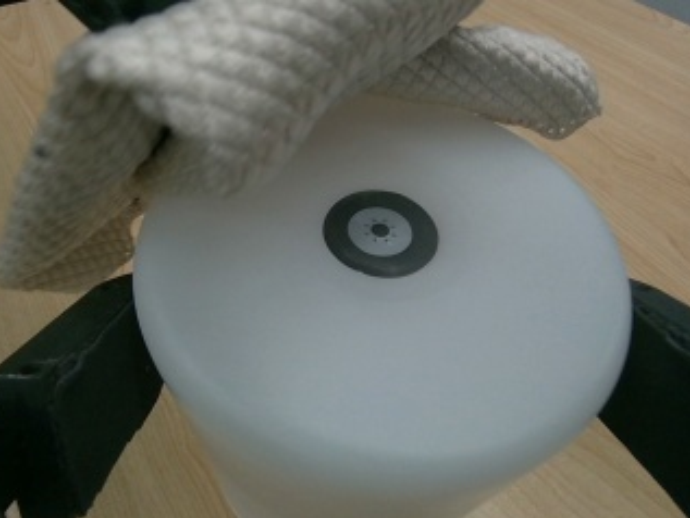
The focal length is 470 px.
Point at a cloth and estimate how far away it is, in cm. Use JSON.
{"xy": [192, 92], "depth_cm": 6.6}
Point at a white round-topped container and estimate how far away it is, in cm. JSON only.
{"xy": [382, 388], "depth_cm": 5.6}
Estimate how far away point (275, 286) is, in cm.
6.5
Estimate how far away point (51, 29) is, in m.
0.35
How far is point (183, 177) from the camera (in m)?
0.07
